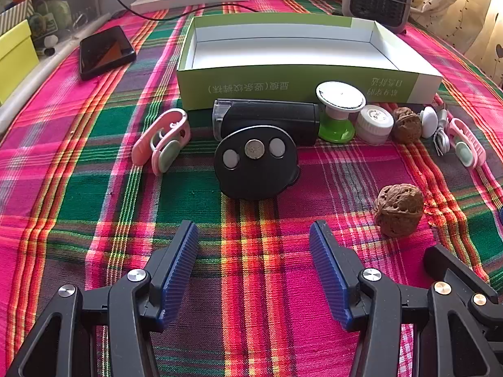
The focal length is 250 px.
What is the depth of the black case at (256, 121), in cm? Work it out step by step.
Real span ≈ 6.5 cm
Endpoints: (212, 119), (319, 124)
Apparent span = √((319 - 212)² + (124 - 119)²) = 107 px
Depth = focal length × real span / apparent span = 250 × 6.5 / 107 = 15.2 cm
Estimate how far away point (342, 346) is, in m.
0.09
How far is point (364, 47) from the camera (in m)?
0.28
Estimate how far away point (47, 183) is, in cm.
14.2
